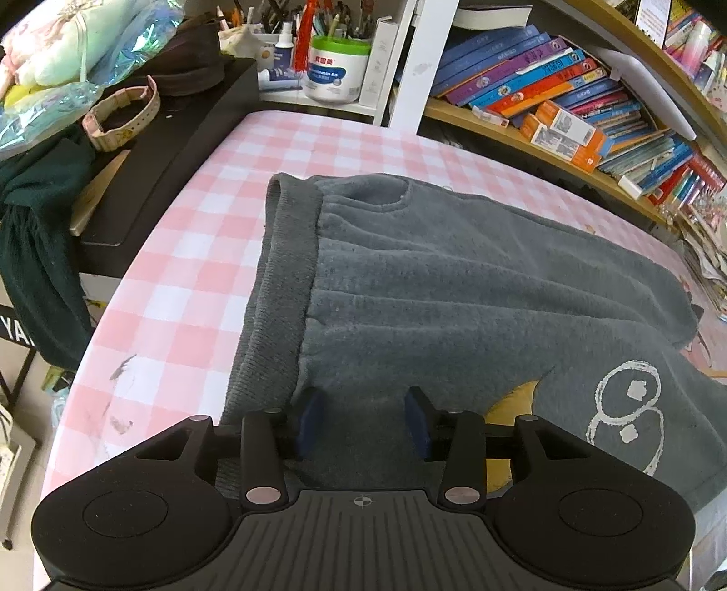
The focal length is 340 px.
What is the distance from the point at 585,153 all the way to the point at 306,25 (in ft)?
1.56

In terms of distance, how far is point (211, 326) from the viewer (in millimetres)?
182

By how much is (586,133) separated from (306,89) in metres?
0.45

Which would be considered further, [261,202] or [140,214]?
[261,202]

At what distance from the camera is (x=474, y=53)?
1.265 feet

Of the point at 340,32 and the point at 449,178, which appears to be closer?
the point at 449,178

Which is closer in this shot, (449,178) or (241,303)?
(241,303)

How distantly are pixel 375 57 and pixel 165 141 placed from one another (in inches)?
13.09

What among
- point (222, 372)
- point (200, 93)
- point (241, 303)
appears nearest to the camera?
point (222, 372)

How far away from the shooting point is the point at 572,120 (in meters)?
0.39

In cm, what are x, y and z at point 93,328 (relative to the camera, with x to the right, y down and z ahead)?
(-24.6, 1.3, 23.6)

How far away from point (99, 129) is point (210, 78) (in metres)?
0.13

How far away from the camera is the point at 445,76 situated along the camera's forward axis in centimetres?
42.0

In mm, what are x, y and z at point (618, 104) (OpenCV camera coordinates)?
(458, -378, 391)

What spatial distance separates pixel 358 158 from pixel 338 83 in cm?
18.4

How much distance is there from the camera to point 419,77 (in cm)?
35.5

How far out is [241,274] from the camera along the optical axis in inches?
8.26

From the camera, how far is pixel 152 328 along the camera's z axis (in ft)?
0.56

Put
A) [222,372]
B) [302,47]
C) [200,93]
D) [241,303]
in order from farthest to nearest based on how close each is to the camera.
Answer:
[302,47]
[200,93]
[241,303]
[222,372]

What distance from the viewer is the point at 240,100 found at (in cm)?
33.6

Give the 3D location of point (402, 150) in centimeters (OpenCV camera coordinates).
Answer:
(4.7, -20.1, 38.1)

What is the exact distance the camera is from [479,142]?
50.0 centimetres
